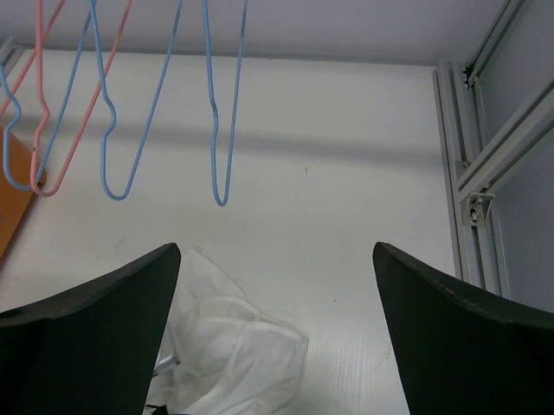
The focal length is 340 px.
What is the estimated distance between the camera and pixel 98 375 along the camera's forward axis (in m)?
0.085

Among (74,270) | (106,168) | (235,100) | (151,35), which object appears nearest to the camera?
(74,270)

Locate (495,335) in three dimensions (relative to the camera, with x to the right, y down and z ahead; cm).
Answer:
(4.3, 2.5, 6.6)

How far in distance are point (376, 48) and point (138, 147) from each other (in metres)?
0.552

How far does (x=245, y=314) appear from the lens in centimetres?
52.9

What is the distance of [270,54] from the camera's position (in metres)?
0.774

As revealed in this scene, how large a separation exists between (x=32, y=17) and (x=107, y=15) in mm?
193

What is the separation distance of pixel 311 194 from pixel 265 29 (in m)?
0.393

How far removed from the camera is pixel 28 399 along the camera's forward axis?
0.065 meters

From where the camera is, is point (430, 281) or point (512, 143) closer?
point (430, 281)

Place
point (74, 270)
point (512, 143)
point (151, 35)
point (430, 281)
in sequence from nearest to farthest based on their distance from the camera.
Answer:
1. point (430, 281)
2. point (512, 143)
3. point (74, 270)
4. point (151, 35)

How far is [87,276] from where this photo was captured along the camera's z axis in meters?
0.573

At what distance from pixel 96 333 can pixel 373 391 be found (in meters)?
0.484

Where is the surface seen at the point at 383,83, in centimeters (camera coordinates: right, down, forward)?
(22.4, -27.4, 71.5)

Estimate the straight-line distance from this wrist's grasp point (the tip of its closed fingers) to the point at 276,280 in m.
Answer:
0.410

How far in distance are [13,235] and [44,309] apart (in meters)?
0.691

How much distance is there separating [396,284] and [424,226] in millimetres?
493

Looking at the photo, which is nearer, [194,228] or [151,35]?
[194,228]

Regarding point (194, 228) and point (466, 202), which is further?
point (194, 228)

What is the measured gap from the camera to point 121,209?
624 millimetres

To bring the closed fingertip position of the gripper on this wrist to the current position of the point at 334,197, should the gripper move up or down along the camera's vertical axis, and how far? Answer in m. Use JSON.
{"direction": "up", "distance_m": 0.043}

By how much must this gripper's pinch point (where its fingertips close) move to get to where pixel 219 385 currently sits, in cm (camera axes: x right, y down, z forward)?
(-7.7, 21.5, 30.1)

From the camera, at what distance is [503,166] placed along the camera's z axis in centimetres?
44.4

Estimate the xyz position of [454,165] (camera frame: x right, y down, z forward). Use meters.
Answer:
(0.306, -0.080, 0.580)

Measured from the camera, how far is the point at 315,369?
489mm

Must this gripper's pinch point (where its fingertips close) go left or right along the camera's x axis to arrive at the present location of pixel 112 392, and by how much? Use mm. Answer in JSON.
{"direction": "left", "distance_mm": 44}

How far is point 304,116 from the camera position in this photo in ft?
2.263
